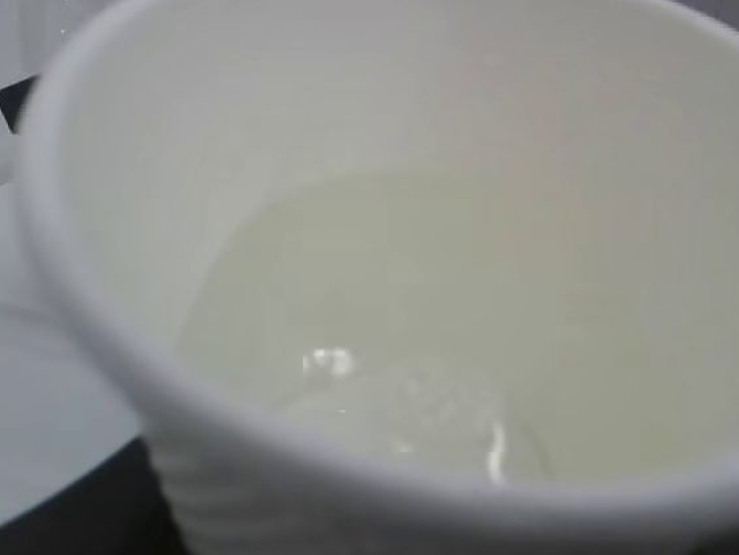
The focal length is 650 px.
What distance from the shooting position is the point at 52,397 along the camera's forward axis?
1.135 feet

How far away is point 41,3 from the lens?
52.7 centimetres

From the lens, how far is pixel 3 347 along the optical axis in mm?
376

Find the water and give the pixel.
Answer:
(362, 328)

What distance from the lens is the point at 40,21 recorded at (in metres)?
0.532

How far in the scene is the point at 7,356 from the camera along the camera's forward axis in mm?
370

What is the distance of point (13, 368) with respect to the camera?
363 mm

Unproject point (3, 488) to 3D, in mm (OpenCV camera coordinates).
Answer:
(-163, 94, 302)

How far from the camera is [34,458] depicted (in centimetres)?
31.6

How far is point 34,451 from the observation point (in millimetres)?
318
